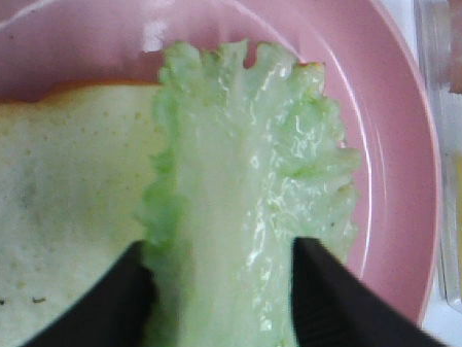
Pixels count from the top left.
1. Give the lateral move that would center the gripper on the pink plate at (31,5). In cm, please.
left: 5.1 centimeters
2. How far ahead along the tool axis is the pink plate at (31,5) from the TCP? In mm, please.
about 41 millimeters
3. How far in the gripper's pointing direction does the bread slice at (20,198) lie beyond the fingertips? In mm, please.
about 12 millimeters
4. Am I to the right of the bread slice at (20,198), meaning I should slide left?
yes
